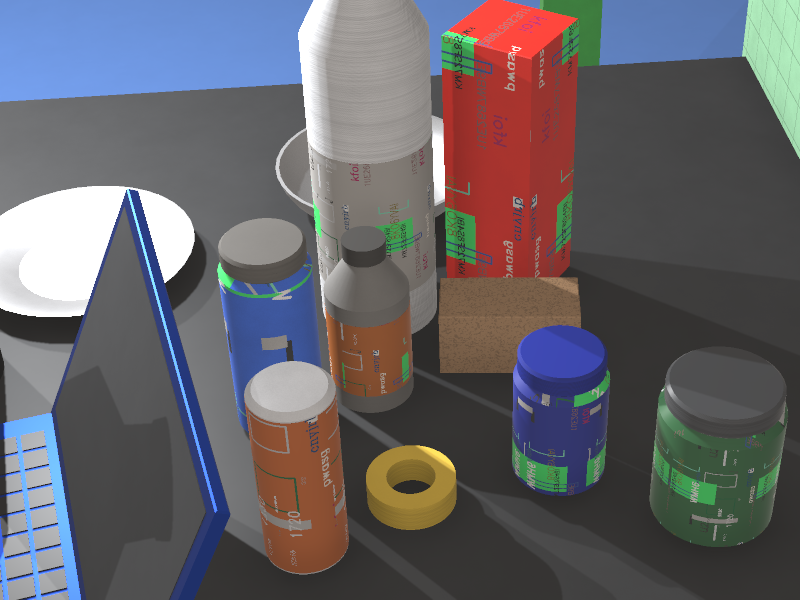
What's the camera depth reading for the jar at <560, 410> in cm? No need to be exact. Format: JSON
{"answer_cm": 88}
What's the camera depth reading for the can at <298, 466> in cm? No need to be exact. Format: JSON
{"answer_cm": 83}
What's the camera depth reading for pixel <292, 294> in cm? No need to be exact. Format: JSON
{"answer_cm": 91}
What's the camera depth reading for pixel <79, 265> in cm? No need to be exact. Format: JSON
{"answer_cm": 116}
